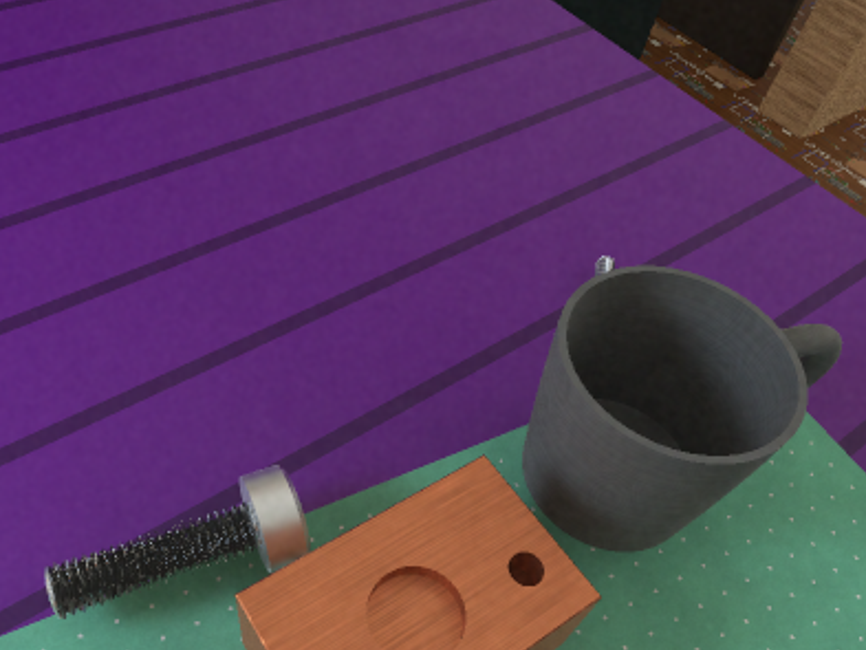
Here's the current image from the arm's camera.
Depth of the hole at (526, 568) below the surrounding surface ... 1.1 cm
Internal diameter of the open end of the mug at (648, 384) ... 6.7 cm
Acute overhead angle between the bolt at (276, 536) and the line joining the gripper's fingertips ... 24 degrees
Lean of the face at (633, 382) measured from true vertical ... 6 degrees
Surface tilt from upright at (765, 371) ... 3 degrees
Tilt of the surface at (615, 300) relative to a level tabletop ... 87 degrees
